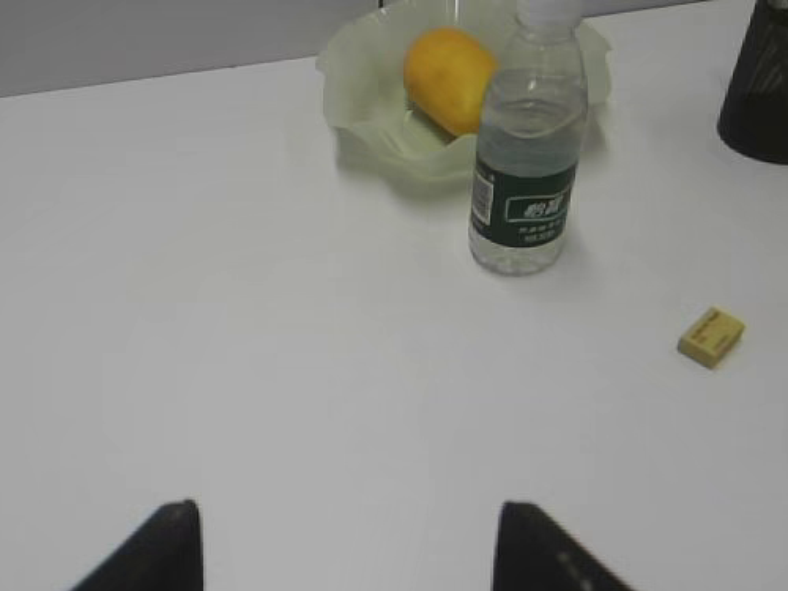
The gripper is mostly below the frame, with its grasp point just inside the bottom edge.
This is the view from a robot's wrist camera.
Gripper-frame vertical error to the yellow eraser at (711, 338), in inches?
2.8 inches down

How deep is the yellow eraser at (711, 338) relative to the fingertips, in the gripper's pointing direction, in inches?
12.0 inches

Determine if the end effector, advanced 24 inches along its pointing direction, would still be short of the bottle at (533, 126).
no

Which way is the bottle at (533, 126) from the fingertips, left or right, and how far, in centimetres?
10.4 centimetres right

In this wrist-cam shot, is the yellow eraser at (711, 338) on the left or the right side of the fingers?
right

